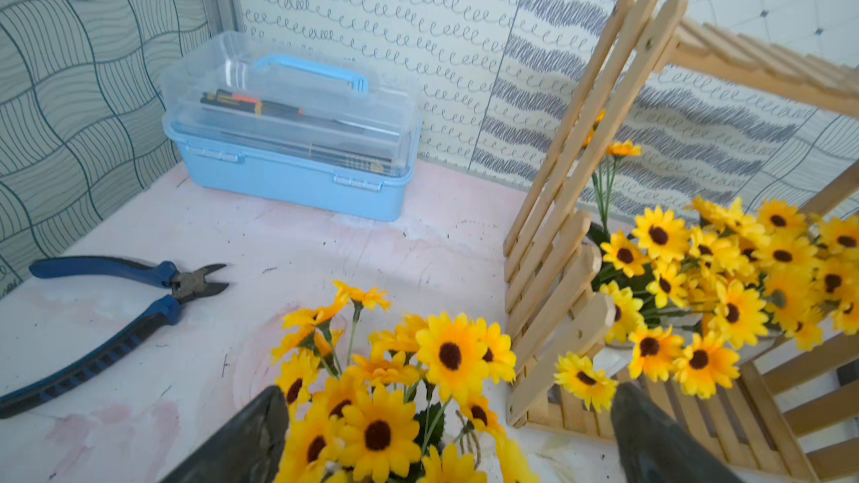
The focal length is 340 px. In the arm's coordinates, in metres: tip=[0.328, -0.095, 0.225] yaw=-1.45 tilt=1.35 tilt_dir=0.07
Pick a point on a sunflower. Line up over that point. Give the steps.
Sunflower: at (370, 435)
Going straight down, the gripper lands at: (412, 477)
Offset right in the image ≈ -0.019 m
Offset up in the image ≈ 0.013 m
Image right, in the arm's axes = (cos(yaw), sin(yaw)) = (cos(-1.45), sin(-1.45)) = (0.121, -0.993)
Image up, in the arm's axes = (-sin(yaw), cos(yaw)) = (0.993, 0.121)
Move = offset right × image right + offset up × image up = -0.019 × (0.121, -0.993) + 0.013 × (0.993, 0.121) = (0.011, 0.020) m
New position = tip + move = (0.328, -0.095) + (0.011, 0.020) = (0.339, -0.075) m
Distance to move = √(0.011² + 0.020²) = 0.023 m
Lined up already (within 0.02 m)? 0.023 ≥ 0.02, so no
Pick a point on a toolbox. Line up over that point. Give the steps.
Toolbox: at (287, 124)
Going straight down, the gripper lands at: (412, 477)
Offset right in the image ≈ -0.156 m
Offset up in the image ≈ 0.295 m
Image right, in the arm's axes = (cos(yaw), sin(yaw)) = (cos(-1.45), sin(-1.45)) = (0.121, -0.993)
Image up, in the arm's axes = (-sin(yaw), cos(yaw)) = (0.993, 0.121)
Move = offset right × image right + offset up × image up = -0.156 × (0.121, -0.993) + 0.295 × (0.993, 0.121) = (0.274, 0.191) m
New position = tip + move = (0.328, -0.095) + (0.274, 0.191) = (0.602, 0.096) m
Distance to move = √(0.274² + 0.191²) = 0.334 m
Lined up already (within 0.02 m)? 0.334 ≥ 0.02, so no
